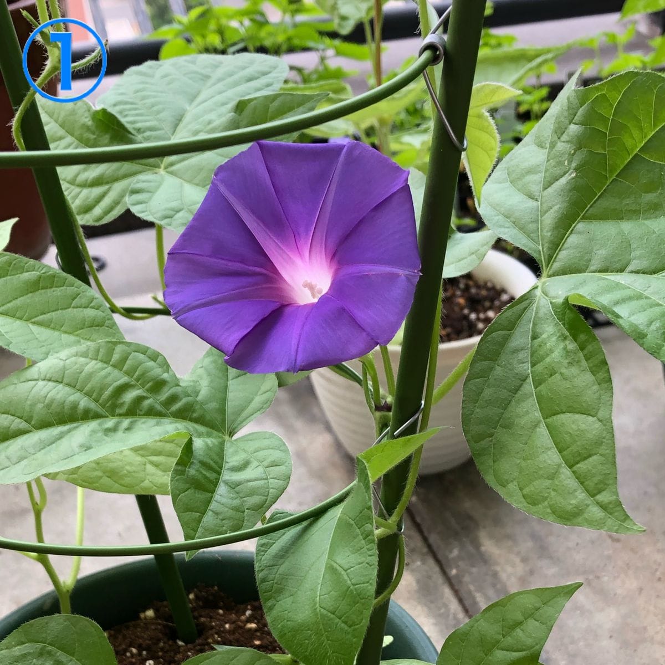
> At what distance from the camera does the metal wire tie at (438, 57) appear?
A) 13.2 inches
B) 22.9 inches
A
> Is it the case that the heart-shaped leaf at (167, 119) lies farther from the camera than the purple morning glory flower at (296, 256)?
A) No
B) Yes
B
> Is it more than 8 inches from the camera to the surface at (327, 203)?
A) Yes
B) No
A
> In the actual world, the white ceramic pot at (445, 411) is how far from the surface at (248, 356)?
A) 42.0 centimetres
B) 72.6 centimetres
A
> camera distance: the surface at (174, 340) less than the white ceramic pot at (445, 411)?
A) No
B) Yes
A
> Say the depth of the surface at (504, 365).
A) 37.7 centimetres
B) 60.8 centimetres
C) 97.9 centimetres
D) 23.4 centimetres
A
